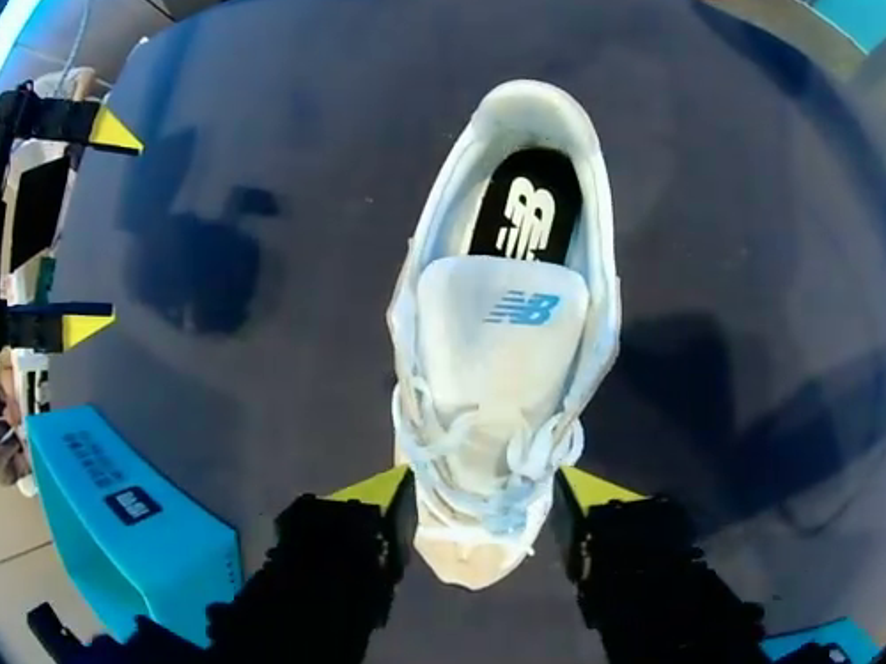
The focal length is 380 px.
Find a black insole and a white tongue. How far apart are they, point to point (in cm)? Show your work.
Black insole: pixel (530, 202), depth: about 19.8 cm
White tongue: pixel (498, 317), depth: about 15.1 cm
Difference across the image: about 6.8 cm
Depth difference = 19.8 - 15.1 = 4.7 cm
Distance = sqrt(difference across the image^2 + depth difference^2) = sqrt(6.8^2 + 4.7^2) = 8.3 cm
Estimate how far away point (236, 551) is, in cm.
26.7
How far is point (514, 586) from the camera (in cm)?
24.4
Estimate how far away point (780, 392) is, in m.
0.223
